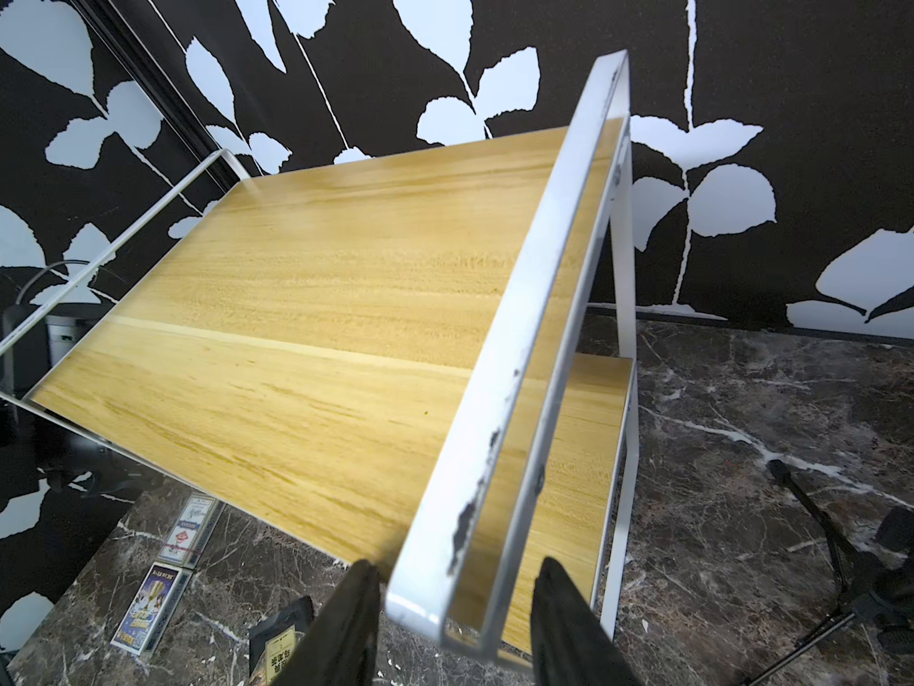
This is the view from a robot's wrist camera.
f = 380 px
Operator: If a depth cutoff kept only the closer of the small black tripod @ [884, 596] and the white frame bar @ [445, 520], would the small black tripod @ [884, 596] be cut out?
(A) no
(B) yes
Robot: B
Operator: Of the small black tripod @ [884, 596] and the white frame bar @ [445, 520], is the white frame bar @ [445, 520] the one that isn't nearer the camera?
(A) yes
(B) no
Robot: B
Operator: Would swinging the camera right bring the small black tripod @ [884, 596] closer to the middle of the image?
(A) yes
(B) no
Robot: A
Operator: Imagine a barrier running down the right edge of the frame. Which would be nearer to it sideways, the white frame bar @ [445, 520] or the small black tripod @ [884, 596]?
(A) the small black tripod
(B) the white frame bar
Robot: A
